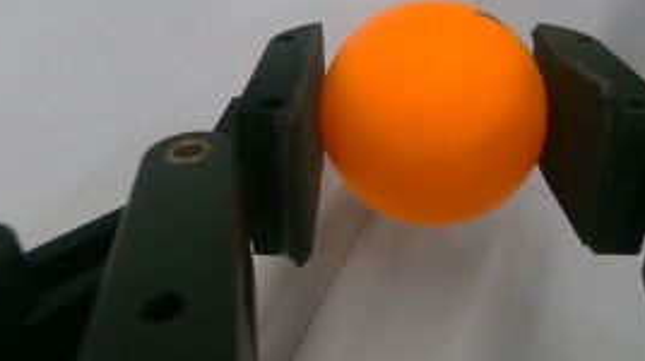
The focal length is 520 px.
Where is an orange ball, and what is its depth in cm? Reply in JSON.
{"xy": [432, 95], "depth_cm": 7.0}
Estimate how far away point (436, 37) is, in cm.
7.3
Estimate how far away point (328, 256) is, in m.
0.122
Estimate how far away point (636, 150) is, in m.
0.073
